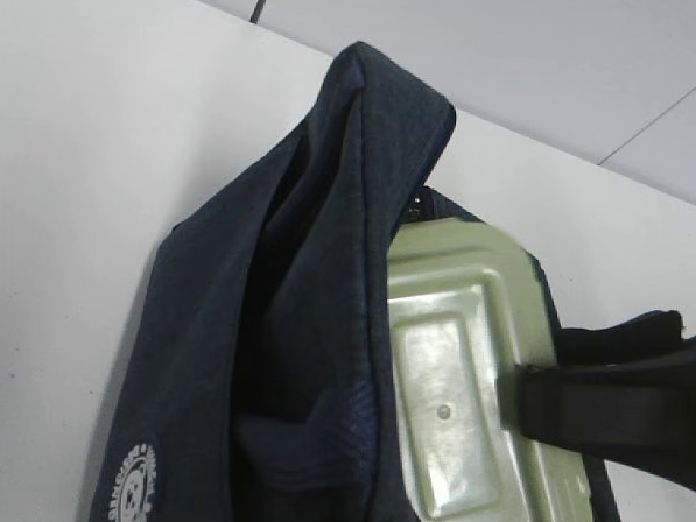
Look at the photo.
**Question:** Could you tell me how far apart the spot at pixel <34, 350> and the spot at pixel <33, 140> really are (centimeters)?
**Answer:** 13.0 cm

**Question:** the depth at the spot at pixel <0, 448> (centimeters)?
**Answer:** 28.2 cm

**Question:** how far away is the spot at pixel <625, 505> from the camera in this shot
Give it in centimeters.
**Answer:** 39.9 cm

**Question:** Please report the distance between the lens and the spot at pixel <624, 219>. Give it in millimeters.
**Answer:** 540 mm

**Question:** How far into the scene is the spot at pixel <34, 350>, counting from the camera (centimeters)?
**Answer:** 30.5 cm

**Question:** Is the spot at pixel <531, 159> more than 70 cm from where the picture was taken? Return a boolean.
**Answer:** False

